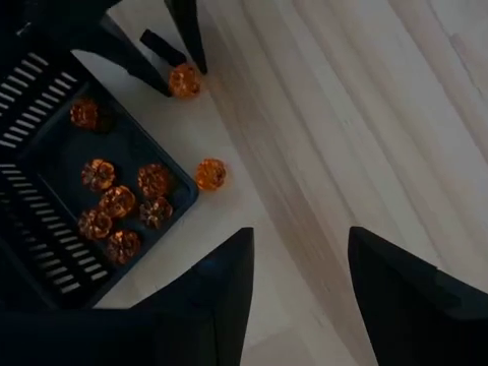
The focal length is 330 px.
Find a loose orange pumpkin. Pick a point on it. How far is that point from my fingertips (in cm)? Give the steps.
Where the fingertips would meet: pixel (300, 242), depth ≈ 10.9 cm
Loose orange pumpkin: pixel (184, 78), depth ≈ 24.0 cm
Ahead = object depth − fingertip depth = 24.0 − 10.9 = 13.1 cm
Right of the fingertips ≈ -7.1 cm
Down from the fingertips ≈ -9.7 cm
Total distance = √(ahead² + right² + down²) = √(13.1² + (-7.1)² + (-9.7)²) = 17.8 cm
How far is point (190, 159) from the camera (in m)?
0.243
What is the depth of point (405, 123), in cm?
22.7
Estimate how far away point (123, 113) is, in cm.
24.4
